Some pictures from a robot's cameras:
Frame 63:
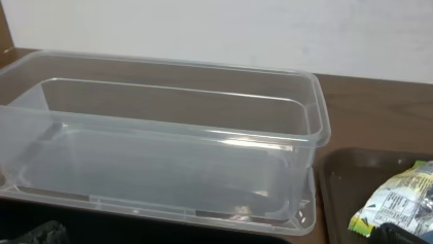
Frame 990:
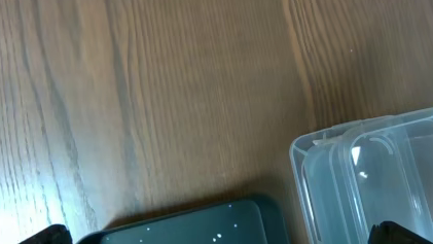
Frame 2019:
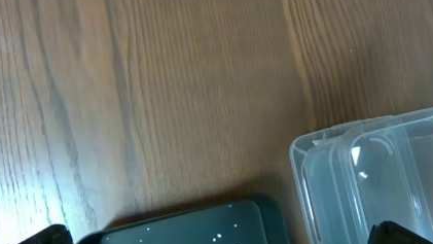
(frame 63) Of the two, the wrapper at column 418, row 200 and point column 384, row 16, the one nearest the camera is the wrapper at column 418, row 200.
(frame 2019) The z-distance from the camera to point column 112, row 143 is thirty-three centimetres.
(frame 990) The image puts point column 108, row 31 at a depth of thirty-four centimetres.
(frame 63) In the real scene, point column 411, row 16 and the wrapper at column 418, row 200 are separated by thirty-seven centimetres, point to point.
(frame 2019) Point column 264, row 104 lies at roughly thirty-six centimetres from the camera.
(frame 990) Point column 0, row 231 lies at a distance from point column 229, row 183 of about twenty-two centimetres.
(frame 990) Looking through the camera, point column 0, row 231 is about thirty centimetres away.
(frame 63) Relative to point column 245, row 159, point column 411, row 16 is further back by twenty-five centimetres.
